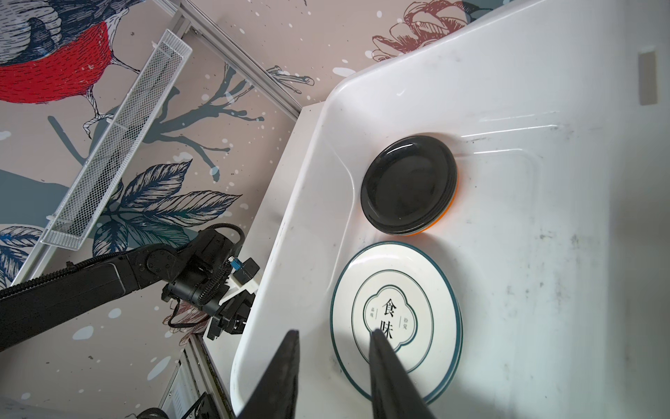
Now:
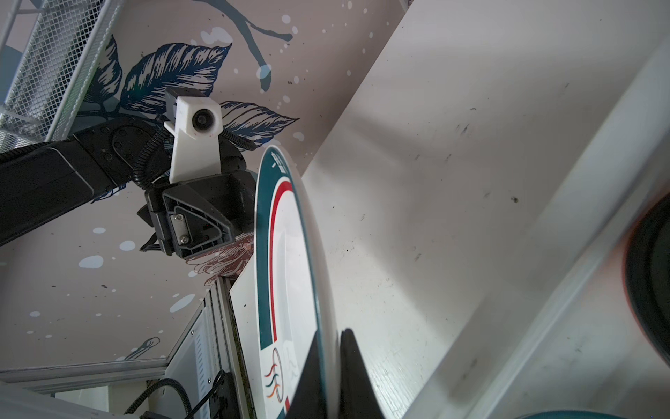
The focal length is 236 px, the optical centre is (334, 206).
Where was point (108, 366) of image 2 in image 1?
out of view
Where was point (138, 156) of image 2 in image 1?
moved
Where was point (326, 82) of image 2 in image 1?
[256, 169]
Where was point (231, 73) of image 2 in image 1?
[193, 175]
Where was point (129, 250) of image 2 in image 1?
[116, 317]
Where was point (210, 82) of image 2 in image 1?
[180, 182]
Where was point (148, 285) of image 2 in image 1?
[129, 352]
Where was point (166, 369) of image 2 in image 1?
out of view
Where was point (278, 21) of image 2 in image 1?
[220, 142]
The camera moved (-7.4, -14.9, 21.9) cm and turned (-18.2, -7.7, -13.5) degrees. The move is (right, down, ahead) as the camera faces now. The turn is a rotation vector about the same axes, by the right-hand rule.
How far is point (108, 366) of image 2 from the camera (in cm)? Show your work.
Same point in image 1: out of view, so can't triangulate
Depth by eye ≈ 55.8 cm
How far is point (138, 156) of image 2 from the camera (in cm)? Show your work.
Same point in image 1: it moved, so can't triangulate
Depth by eye ≈ 25.6 cm
